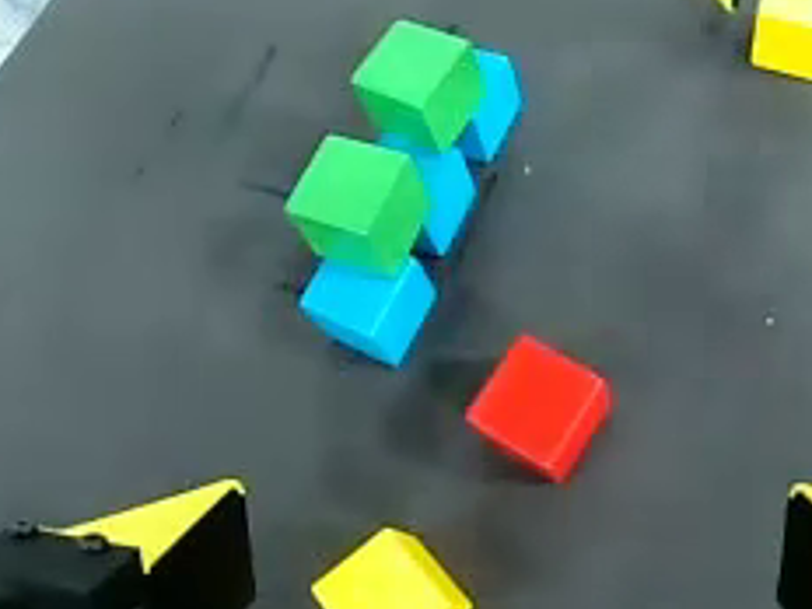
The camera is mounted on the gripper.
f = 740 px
[request] Compared with the right side of the image, does the left side show less or more of the red cube at pixel (540, 407)?
[reply] Less
[request] Is there more horizontal room between the red cube at pixel (540, 407) and the left edge of the photo than between it and the right edge?
[reply] Yes
